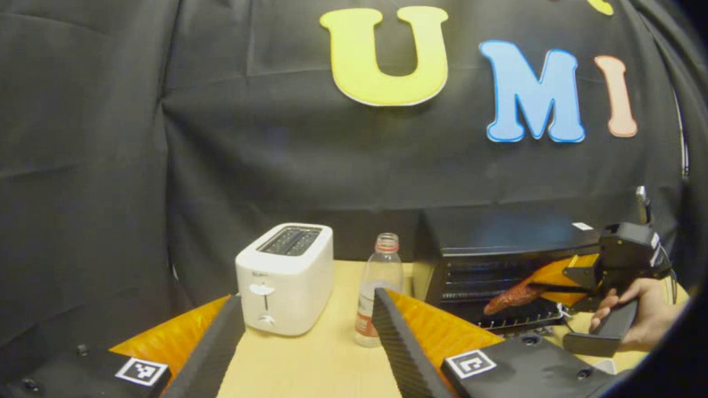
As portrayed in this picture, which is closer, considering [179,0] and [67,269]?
[67,269]

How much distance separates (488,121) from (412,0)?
449mm

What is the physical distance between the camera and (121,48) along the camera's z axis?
452 mm

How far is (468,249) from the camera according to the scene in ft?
1.334

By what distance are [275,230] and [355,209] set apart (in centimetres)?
24.7

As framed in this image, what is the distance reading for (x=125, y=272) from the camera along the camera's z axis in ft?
1.760

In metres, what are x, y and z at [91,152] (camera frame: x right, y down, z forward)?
(-0.581, -0.104, 0.430)

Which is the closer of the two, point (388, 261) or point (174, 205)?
point (388, 261)

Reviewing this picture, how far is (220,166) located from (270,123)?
8.07 inches

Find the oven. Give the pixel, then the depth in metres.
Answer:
(503, 258), 0.387 metres

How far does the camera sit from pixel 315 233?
0.575 meters

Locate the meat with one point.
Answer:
(510,296)

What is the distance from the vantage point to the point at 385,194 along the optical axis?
739mm

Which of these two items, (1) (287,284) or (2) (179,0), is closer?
(1) (287,284)

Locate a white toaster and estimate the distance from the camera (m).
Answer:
(285, 277), 0.416 m

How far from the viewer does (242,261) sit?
42.6cm

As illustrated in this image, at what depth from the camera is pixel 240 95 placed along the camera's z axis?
2.284ft

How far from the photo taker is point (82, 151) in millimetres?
406

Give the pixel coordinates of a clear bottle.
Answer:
(374, 279)

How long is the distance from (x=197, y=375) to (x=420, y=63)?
0.786m

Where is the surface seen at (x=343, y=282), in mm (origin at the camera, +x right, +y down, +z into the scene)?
(-19, 232, 673)
